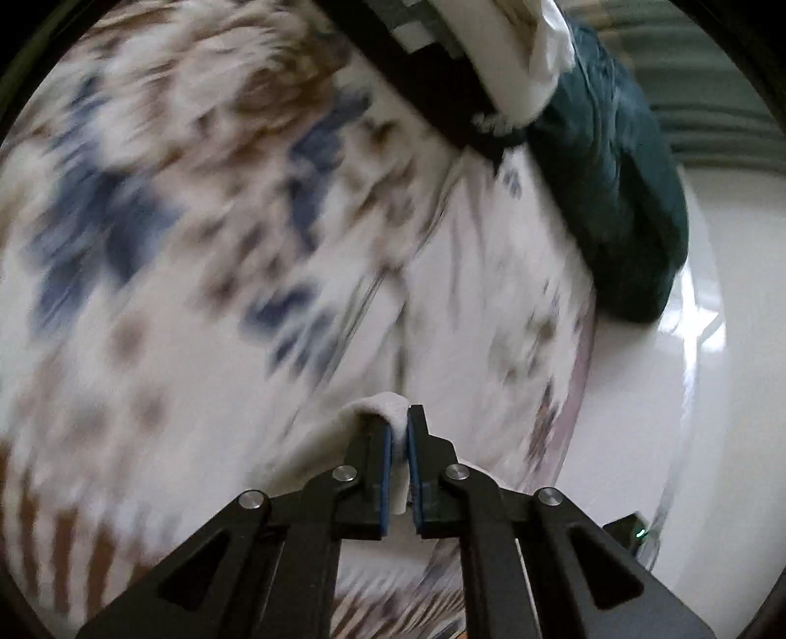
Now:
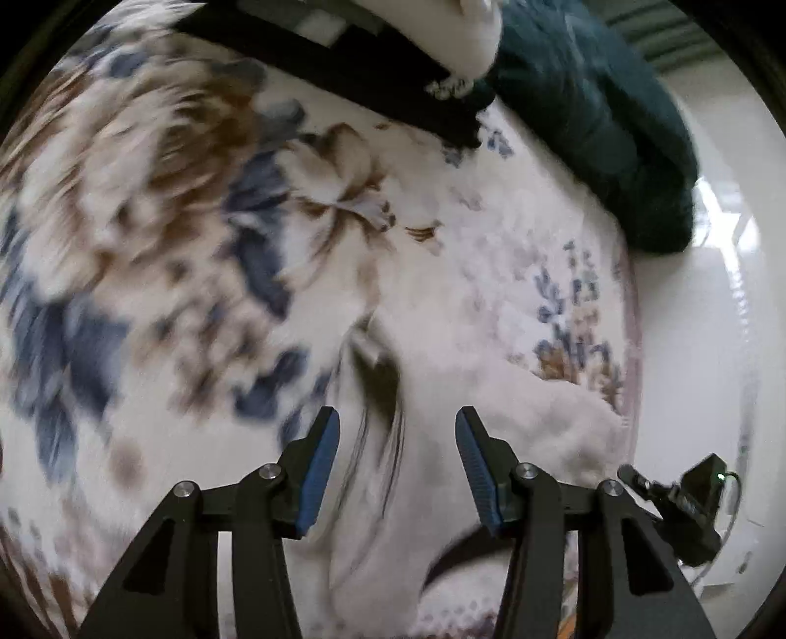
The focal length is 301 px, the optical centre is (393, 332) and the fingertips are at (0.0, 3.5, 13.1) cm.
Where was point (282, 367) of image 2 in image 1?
[292, 301]
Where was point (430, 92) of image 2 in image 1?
[474, 123]
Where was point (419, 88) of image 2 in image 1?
[467, 116]
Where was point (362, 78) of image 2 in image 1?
[424, 92]
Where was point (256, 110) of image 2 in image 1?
[335, 82]
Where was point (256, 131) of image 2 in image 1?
[330, 101]
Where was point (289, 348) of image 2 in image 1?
[304, 286]
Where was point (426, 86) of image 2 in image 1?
[473, 116]
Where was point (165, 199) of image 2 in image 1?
[242, 125]
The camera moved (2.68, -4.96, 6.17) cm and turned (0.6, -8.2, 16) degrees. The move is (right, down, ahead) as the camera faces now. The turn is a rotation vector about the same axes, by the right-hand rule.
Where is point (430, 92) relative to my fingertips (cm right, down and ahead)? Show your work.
Same point in image 1: (474, 123)
Lens distortion: too large to triangulate
Depth by eye ≈ 18.9 cm
Right of the camera ≈ 3.0 cm
Down from the camera ≈ -19.9 cm
Offset = (right, down, depth) - fingertips = (3.0, -19.9, 18.9) - (0.0, 3.5, 13.1) = (3.0, -23.4, 5.8) cm
Between the fingers? no
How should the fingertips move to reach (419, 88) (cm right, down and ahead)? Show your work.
Same point in image 1: (467, 116)
Lens distortion: too large to triangulate
Depth by eye ≈ 18.5 cm
Right of the camera ≈ 2.1 cm
Down from the camera ≈ -19.9 cm
Offset = (right, down, depth) - fingertips = (2.1, -19.9, 18.5) - (0.0, 3.5, 13.1) = (2.1, -23.4, 5.4) cm
Between the fingers? no
